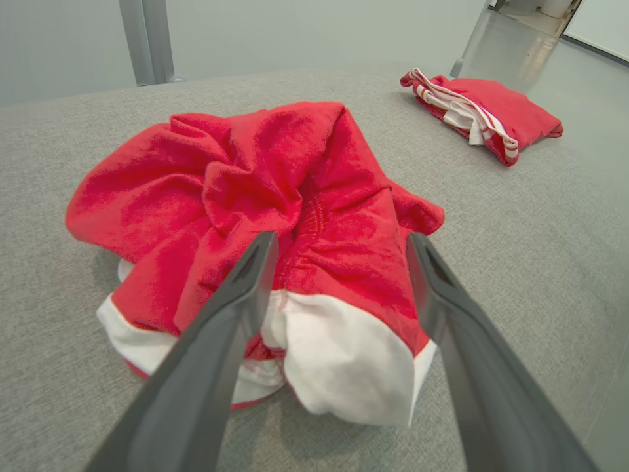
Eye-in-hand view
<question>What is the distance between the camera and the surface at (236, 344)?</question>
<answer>3.0 inches</answer>
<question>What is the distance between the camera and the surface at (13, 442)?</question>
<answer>4.8 inches</answer>
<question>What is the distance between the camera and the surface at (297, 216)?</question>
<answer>5.4 inches</answer>
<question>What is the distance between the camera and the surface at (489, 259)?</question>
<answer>9.3 inches</answer>
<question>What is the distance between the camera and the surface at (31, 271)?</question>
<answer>6.5 inches</answer>
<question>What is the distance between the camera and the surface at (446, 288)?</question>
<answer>3.2 inches</answer>
